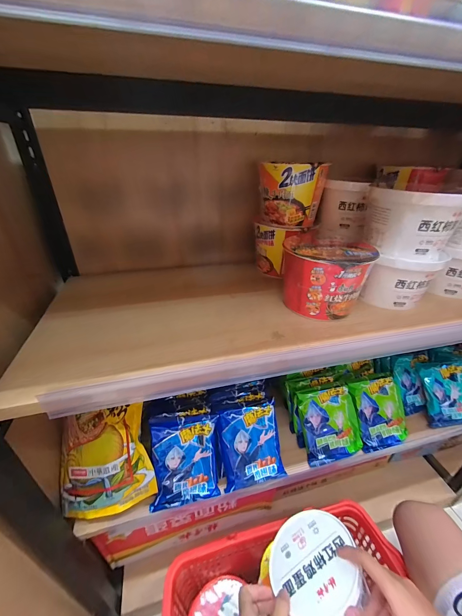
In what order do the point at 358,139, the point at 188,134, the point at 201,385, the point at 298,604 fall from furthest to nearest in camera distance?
1. the point at 358,139
2. the point at 188,134
3. the point at 298,604
4. the point at 201,385

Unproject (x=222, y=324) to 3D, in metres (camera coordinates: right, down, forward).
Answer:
(-0.013, 0.026, 0.408)

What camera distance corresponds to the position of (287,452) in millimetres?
569

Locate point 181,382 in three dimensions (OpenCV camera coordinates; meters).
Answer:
(-0.064, 0.095, 0.329)

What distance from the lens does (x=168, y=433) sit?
0.48 meters

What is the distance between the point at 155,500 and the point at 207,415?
6.73 inches

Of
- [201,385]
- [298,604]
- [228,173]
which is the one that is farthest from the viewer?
[228,173]

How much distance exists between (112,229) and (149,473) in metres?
0.49

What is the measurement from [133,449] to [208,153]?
583 mm

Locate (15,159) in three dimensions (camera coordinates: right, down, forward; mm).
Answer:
(-368, -254, 428)

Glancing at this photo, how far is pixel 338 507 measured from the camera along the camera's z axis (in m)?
0.64

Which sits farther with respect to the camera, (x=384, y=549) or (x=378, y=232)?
(x=384, y=549)

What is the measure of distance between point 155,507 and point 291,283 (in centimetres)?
46.7

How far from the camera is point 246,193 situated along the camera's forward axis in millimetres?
562

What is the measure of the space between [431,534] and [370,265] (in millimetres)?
581

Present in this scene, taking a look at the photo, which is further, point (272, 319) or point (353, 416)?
point (353, 416)

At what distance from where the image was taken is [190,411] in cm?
50.1

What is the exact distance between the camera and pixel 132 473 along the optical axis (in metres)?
0.46

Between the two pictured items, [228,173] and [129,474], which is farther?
[228,173]

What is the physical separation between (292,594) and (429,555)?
1.057ft

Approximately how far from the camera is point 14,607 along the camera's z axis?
32.8 cm

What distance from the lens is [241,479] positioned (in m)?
0.48

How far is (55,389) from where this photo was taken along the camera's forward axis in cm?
28.6
